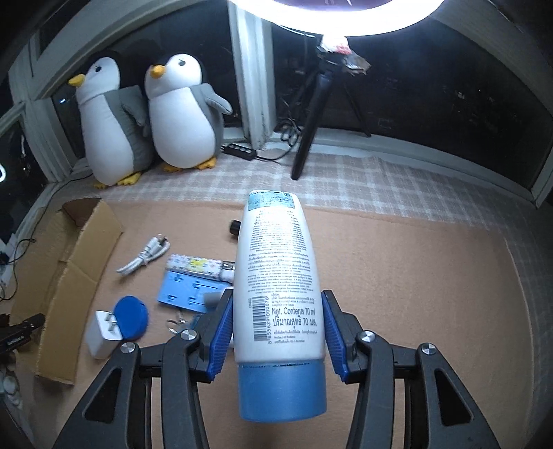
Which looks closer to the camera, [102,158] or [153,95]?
[153,95]

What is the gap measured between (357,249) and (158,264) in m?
0.23

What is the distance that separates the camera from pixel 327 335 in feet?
0.30

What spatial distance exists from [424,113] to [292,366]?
1.532ft

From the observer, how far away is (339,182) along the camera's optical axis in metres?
0.30

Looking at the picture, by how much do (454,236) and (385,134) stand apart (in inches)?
9.70

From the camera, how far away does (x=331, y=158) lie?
34.4cm

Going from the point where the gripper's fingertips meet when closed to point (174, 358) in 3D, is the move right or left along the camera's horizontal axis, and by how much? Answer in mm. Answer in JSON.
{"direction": "left", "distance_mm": 37}

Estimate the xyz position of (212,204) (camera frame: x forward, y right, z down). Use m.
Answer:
(0.281, -0.090, -0.048)

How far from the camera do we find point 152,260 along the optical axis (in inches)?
9.07

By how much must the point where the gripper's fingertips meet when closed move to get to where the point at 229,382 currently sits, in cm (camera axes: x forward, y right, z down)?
(2.4, -4.3, 8.8)

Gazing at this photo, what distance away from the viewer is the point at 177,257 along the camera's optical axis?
0.723 ft

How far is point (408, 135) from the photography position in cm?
34.2

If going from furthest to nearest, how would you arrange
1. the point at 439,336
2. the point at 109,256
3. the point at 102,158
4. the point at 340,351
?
the point at 102,158 > the point at 109,256 > the point at 439,336 > the point at 340,351

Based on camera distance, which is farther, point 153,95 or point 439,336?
point 153,95

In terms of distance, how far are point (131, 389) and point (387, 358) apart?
8.9cm

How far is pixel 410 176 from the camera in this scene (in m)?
0.32

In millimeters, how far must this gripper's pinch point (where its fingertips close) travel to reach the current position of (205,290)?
103

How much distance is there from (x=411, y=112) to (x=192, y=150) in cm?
41.0

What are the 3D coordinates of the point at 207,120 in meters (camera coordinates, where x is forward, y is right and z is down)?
(0.282, -0.109, -0.186)

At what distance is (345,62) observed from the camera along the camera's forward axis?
0.652ft

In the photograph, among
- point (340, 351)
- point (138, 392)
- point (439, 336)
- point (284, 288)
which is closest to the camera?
point (138, 392)

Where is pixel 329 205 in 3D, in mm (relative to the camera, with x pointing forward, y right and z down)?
(275, 69, -46)

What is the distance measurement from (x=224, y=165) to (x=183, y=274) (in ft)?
0.70

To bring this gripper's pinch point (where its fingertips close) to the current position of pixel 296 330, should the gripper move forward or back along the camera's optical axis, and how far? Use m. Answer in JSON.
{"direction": "back", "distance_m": 0.044}

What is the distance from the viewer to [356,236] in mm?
239

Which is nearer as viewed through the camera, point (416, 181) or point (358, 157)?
point (416, 181)
